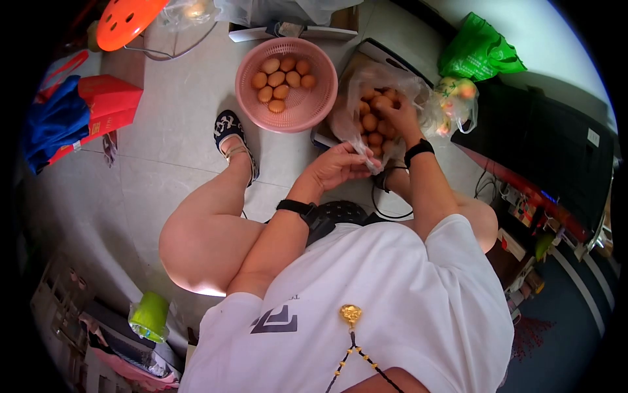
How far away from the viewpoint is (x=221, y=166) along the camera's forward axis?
0.61m

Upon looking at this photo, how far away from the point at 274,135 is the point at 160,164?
1.412ft

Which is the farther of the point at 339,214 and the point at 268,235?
the point at 339,214

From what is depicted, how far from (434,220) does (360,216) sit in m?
0.38

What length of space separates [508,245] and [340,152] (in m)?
1.19

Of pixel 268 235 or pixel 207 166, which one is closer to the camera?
pixel 268 235

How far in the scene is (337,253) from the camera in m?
0.23

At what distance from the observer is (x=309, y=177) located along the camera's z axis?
0.38m

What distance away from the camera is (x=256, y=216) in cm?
67.5

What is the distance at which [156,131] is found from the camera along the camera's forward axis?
0.46 m

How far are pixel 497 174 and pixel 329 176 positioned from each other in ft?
3.52

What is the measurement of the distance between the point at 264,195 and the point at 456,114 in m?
0.73

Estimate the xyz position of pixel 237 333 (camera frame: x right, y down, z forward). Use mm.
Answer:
(-85, 125, 164)

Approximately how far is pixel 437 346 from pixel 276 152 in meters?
0.63

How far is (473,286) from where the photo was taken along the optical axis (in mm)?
149

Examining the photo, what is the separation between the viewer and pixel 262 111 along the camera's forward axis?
1.620 feet

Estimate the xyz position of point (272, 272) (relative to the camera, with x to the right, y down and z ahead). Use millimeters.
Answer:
(-69, 89, 274)

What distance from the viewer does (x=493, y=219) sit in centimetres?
32.2

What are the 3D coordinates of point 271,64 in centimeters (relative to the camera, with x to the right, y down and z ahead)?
(-13.5, -40.0, 43.4)

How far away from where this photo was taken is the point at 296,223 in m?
0.34
